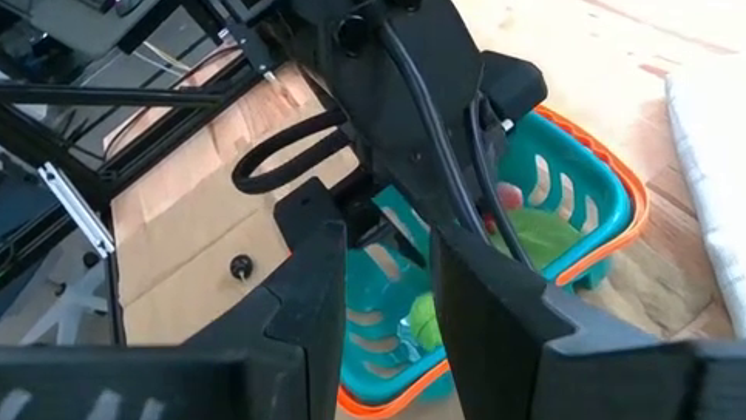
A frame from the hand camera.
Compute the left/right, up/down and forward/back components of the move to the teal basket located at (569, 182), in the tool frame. 6.3 inches right / 3.9 inches down / 10.1 inches forward
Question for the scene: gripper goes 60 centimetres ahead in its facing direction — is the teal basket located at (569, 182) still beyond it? no
